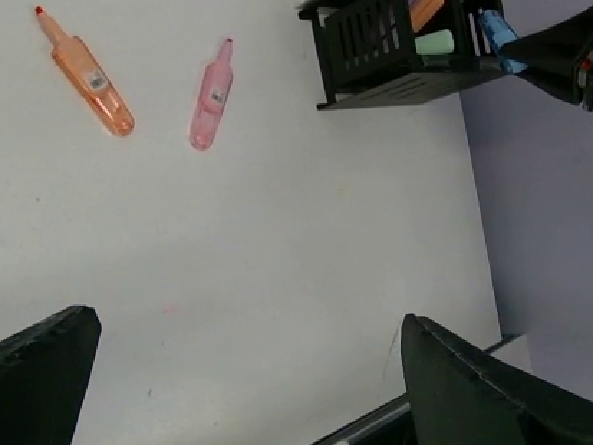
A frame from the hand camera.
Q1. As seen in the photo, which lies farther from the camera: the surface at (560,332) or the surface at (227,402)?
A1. the surface at (560,332)

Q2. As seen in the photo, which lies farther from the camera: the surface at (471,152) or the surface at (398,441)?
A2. the surface at (471,152)

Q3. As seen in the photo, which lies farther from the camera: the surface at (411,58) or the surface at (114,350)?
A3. the surface at (411,58)

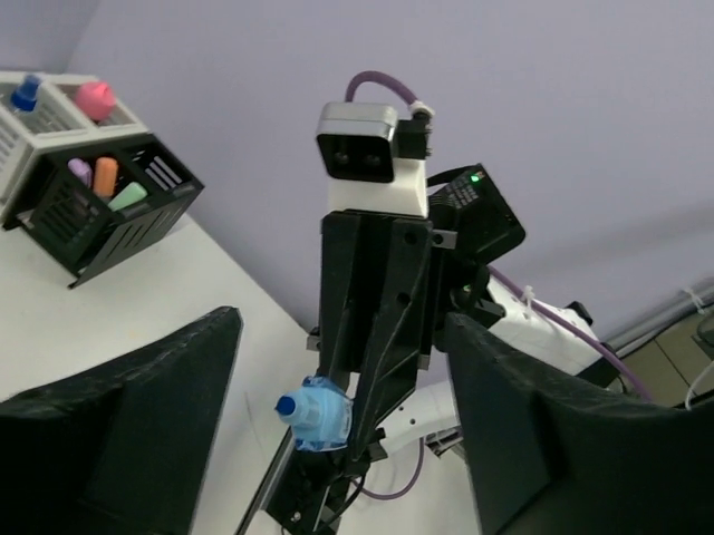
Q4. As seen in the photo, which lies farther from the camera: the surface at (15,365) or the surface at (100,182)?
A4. the surface at (100,182)

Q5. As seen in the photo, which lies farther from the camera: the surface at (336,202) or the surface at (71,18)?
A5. the surface at (71,18)

